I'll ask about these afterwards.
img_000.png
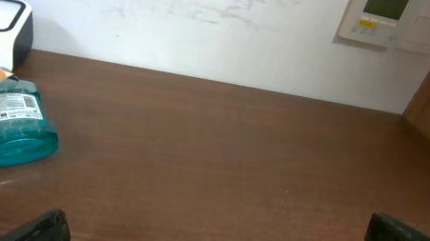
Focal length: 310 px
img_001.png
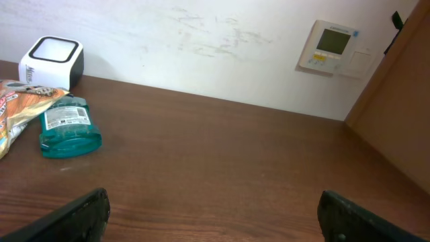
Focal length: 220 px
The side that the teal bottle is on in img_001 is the left.
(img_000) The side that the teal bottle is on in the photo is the left.
